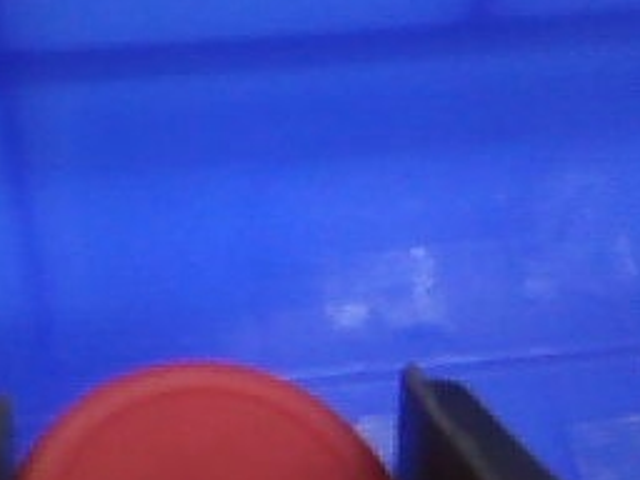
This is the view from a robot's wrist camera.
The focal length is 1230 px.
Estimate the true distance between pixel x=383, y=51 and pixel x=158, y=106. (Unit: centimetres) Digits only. 3.6
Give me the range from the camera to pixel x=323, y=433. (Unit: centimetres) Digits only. 10.6
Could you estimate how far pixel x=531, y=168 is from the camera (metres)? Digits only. 0.223
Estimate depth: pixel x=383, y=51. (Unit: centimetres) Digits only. 18.7
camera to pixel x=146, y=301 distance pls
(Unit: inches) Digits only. 9.5
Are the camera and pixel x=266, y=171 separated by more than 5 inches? yes
